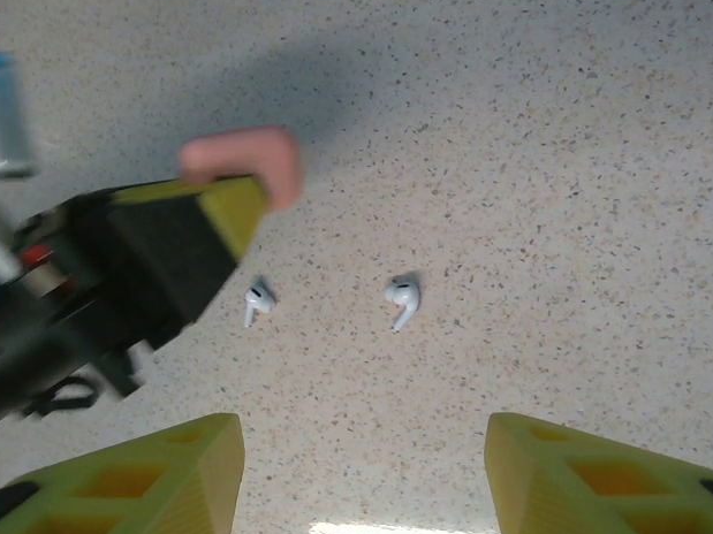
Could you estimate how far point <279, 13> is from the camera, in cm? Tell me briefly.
Estimated at 34.8cm.
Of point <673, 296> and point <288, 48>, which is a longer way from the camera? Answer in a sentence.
Point <288, 48> sits farther back.
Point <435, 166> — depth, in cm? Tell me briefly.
Maybe 29.3cm.
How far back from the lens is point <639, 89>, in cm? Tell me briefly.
Roughly 24.9cm.
